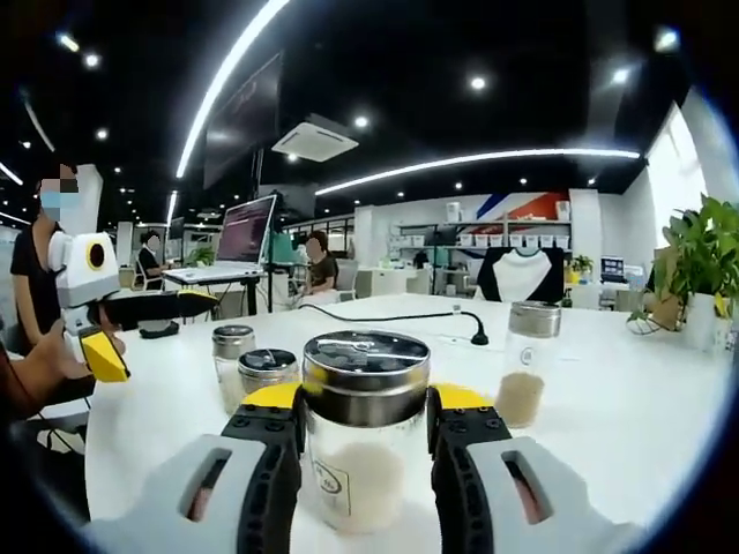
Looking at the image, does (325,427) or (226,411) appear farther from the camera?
(226,411)

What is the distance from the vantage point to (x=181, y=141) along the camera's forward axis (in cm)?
261.5

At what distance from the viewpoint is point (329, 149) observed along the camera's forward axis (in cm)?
313.2

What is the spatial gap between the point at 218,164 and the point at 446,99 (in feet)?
9.273

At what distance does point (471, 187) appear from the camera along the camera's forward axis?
4.885m

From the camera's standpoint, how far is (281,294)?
219.9cm

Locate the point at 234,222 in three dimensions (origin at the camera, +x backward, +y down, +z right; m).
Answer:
(-0.812, -0.209, -0.500)

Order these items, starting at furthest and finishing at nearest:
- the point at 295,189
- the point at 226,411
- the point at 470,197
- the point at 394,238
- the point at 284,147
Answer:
the point at 394,238, the point at 470,197, the point at 284,147, the point at 295,189, the point at 226,411

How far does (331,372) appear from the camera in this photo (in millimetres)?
85

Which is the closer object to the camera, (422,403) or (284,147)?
(422,403)

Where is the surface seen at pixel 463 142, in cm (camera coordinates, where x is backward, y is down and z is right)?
(-334.1, -221.4, 158.3)

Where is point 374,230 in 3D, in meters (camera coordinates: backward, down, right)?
(-6.013, -1.173, 0.188)

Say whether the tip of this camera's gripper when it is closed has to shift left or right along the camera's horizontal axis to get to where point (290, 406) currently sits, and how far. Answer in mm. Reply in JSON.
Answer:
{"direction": "left", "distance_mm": 40}

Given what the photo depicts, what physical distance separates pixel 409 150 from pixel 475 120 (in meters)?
1.374

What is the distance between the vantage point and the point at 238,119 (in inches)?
25.28

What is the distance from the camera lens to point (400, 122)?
9.777ft

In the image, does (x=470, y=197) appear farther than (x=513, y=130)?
Yes

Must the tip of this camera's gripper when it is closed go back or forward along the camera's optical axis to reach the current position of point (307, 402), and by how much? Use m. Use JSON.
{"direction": "back", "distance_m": 0.033}

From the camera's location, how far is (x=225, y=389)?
0.621ft

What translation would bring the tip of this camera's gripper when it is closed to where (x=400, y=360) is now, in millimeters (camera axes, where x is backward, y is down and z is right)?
(32, -21, 2)

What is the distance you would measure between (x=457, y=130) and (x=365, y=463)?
3982 mm

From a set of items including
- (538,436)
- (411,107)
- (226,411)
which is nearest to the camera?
(538,436)

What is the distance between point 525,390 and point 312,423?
198mm

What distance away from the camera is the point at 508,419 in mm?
182

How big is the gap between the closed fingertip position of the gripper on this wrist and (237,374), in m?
0.150

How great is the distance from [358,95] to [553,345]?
124.58 inches

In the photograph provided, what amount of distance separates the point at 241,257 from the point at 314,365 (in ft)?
2.478
